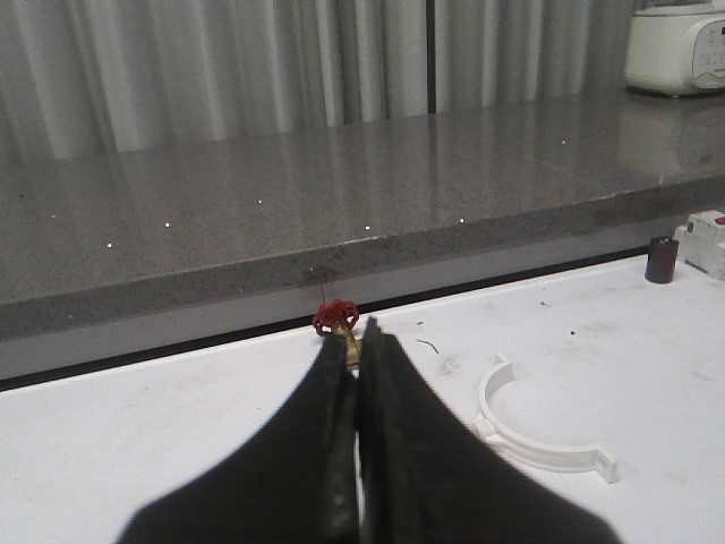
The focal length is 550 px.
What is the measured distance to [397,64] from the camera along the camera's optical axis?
1.260 meters

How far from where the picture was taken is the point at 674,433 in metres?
0.450

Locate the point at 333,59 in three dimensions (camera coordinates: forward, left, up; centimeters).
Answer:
(119.7, 6.4, 40.2)

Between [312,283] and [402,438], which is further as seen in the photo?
[312,283]

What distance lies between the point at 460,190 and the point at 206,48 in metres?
0.658

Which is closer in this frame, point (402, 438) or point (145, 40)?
point (402, 438)

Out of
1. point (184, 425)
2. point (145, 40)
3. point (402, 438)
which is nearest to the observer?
point (402, 438)

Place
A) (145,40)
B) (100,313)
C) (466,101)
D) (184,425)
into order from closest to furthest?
1. (184,425)
2. (100,313)
3. (145,40)
4. (466,101)

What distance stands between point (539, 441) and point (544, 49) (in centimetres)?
115.9

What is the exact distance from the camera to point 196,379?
56.7cm

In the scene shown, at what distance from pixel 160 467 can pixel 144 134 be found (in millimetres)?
846

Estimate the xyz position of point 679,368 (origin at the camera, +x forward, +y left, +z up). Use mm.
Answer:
(522, -294, -114)

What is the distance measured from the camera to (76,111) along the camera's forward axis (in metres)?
1.099

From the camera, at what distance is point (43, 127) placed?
3.546ft

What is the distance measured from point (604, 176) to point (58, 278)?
673 millimetres

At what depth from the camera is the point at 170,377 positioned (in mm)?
572

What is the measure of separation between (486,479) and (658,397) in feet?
1.636

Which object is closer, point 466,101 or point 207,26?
point 207,26

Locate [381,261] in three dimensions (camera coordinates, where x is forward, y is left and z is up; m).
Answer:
(0.638, -0.020, -0.017)

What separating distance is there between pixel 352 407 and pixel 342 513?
41 millimetres

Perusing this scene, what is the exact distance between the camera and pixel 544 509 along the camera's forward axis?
0.062 metres

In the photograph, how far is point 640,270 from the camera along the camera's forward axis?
702 millimetres

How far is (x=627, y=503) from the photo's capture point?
39.3 cm
